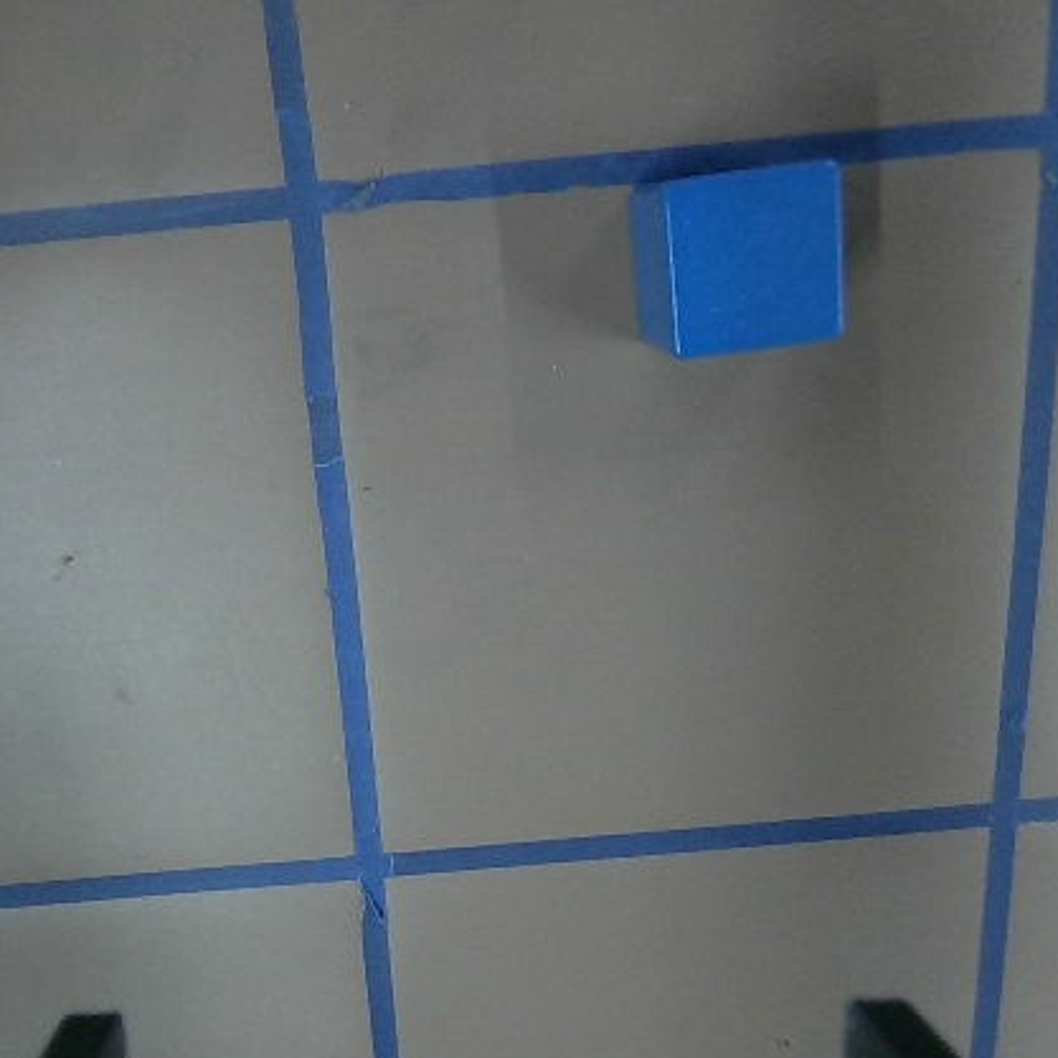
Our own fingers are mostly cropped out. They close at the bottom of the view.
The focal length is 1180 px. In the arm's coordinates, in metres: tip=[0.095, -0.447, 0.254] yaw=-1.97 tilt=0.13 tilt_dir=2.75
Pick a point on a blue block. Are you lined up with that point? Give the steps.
Blue block: pixel (737, 252)
Spot straight below the gripper: (424, 596)
Error right in the picture: about 0.087 m
Error up in the picture: about 0.111 m
Picture right, in the arm's axes = (cos(yaw), sin(yaw)) = (cos(-1.97), sin(-1.97)) = (-0.389, -0.921)
Picture up, in the arm's axes = (-sin(yaw), cos(yaw)) = (0.921, -0.389)
Move = error right * picture right + error up * picture up = 0.087 * (-0.389, -0.921) + 0.111 * (0.921, -0.389) = (0.068, -0.123) m
Goal = tip + move = (0.095, -0.447) + (0.068, -0.123) = (0.163, -0.570) m
Length of the move = sqrt(0.068^2 + (-0.123)^2) = 0.141 m
Lined up (within 0.02 m)? 0.141 >= 0.02, so no
